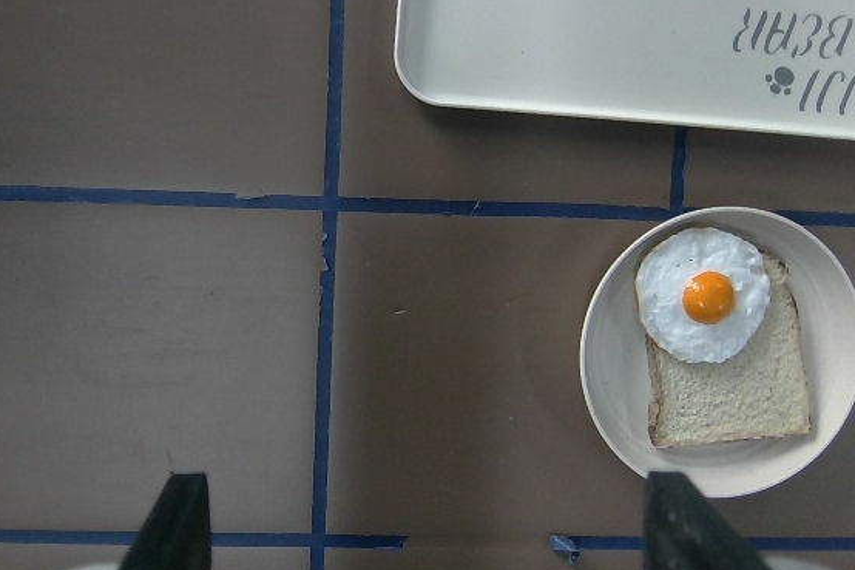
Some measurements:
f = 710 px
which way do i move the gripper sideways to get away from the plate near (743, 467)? left
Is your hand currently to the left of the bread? yes
